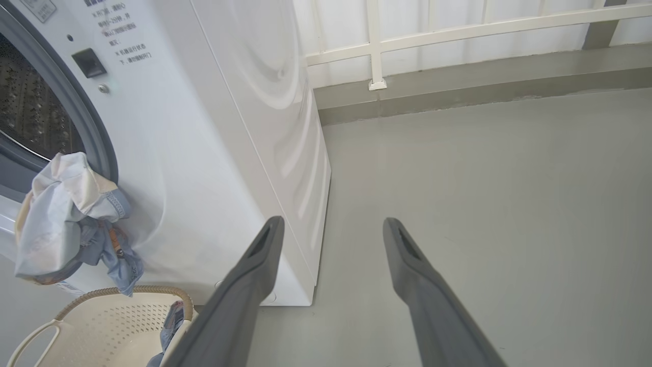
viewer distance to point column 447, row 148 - 0.689 m
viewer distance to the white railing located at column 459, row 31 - 0.773 m
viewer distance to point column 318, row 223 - 0.525 m
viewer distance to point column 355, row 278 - 0.475 m
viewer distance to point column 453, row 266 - 0.447 m
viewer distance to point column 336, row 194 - 0.654 m
